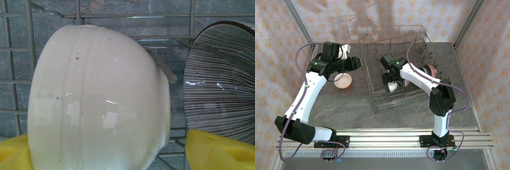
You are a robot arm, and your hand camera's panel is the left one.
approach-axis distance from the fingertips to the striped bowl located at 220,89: 5 cm
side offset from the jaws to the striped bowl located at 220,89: Right by 9 cm
